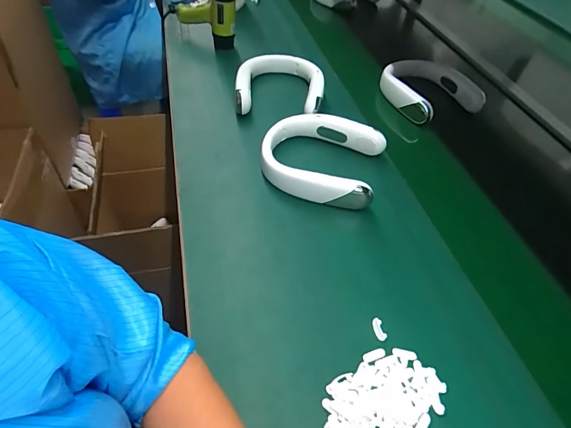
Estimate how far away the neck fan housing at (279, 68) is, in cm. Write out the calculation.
Endpoints: (234, 85), (324, 84)
Physical span ~ 19.0 cm
Span in pixels = sqrt((324 - 234)**2 + (85 - 84)**2) = 90 px
Focal length ~ 370 px
Distance = focal length * physical span / span in pixels = 370 * 19.0 / 90 = 78.1 cm
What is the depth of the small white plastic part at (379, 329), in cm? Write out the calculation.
Endpoints: (374, 317), (383, 342)
Physical span ~ 3.4 cm
Span in pixels = sqrt((383 - 374)**2 + (342 - 317)**2) = 27 px
Distance = focal length * physical span / span in pixels = 370 * 3.4 / 27 = 46.6 cm
